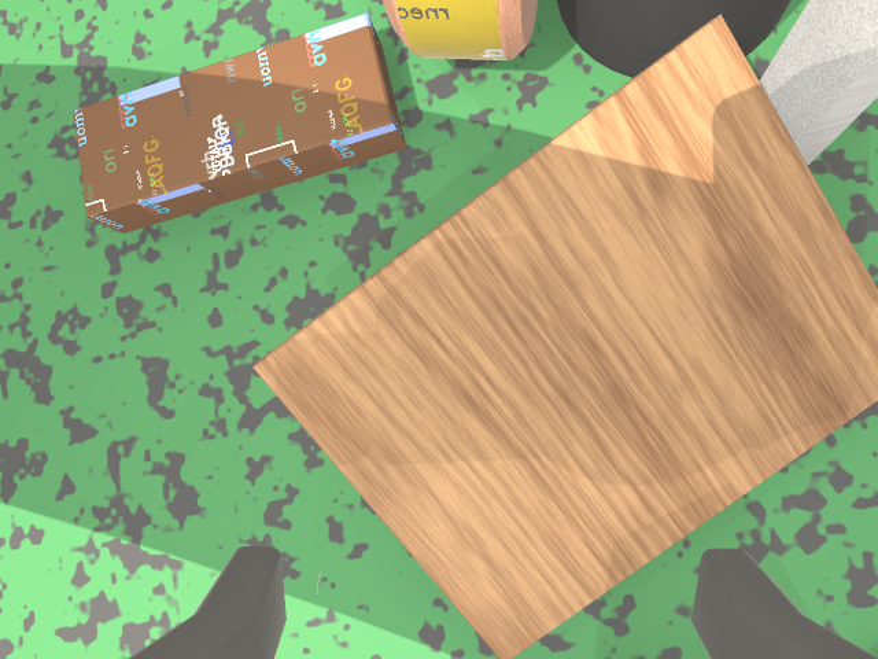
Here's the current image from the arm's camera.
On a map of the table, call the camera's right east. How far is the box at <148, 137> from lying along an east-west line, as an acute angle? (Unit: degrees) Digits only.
13
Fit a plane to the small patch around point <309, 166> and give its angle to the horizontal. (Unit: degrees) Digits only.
90
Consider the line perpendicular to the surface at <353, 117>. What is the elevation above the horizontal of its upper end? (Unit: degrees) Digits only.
90
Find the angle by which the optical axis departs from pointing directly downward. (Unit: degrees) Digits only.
13
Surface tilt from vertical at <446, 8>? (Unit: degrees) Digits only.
12
